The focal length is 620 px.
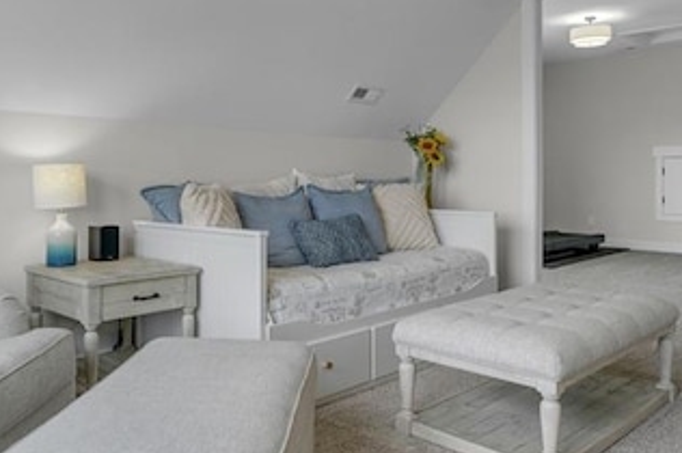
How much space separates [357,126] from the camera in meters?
4.35

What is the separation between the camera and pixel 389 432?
2419 mm

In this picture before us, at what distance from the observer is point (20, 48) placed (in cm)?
246

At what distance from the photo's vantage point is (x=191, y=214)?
2940 millimetres

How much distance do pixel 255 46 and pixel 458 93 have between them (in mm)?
1863

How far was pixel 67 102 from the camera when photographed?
2836mm

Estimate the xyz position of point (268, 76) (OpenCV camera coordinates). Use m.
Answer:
(-0.42, -0.87, 3.48)

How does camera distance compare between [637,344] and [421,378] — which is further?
[421,378]

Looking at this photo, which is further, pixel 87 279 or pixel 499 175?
pixel 499 175

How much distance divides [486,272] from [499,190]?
2.77ft

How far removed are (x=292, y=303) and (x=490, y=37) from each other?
2662mm

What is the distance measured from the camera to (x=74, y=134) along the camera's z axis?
2931 millimetres

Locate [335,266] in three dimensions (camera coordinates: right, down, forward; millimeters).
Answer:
(-37, 188, 3195)

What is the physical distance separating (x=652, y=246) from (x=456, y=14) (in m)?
5.16

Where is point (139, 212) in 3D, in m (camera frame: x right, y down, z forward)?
(-1.07, -0.08, 3.25)

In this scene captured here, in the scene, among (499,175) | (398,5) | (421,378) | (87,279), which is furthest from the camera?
(499,175)

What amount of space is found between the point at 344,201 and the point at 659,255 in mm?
5245

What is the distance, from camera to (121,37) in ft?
8.88

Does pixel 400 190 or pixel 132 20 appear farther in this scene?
pixel 400 190

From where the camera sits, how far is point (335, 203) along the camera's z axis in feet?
11.7

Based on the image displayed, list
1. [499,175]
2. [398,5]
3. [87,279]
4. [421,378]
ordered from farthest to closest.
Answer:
[499,175]
[398,5]
[421,378]
[87,279]

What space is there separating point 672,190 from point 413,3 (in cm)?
534

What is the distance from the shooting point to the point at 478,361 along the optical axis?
2.17 m
